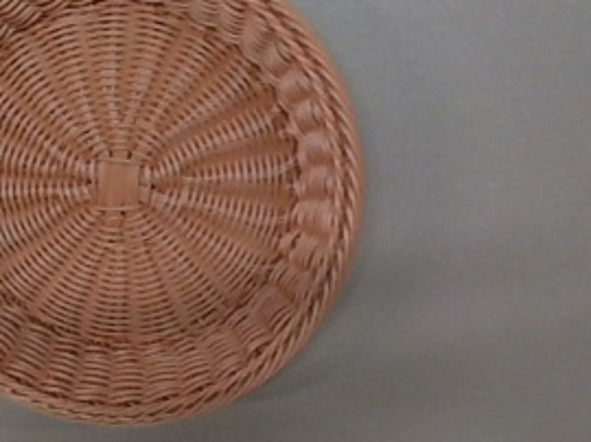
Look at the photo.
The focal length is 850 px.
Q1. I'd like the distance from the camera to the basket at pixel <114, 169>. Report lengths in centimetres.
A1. 54 centimetres.

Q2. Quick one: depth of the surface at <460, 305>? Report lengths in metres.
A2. 0.57 metres.

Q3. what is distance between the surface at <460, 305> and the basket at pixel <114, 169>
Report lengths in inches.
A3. 10 inches.

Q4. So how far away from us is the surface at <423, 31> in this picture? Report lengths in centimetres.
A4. 54 centimetres.

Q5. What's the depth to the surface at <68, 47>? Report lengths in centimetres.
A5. 53 centimetres.

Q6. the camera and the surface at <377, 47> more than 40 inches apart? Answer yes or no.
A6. No.

